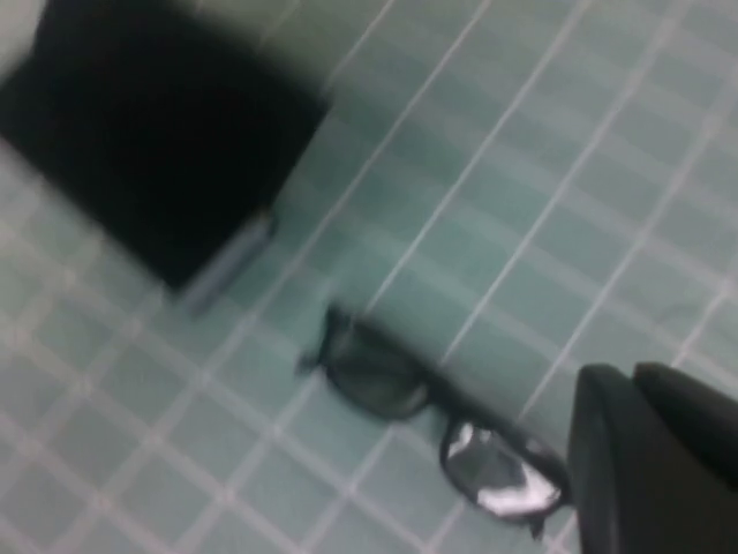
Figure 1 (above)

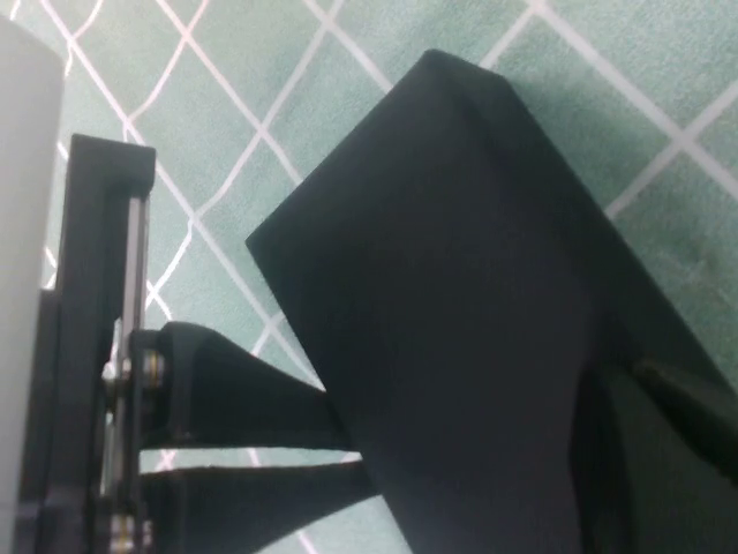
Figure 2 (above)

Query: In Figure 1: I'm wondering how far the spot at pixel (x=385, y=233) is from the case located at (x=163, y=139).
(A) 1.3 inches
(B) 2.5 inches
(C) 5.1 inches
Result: C
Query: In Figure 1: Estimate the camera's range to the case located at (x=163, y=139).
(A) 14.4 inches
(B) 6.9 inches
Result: A
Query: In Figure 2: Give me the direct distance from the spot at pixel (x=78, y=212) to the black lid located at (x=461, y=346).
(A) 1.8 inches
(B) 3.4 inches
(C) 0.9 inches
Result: B
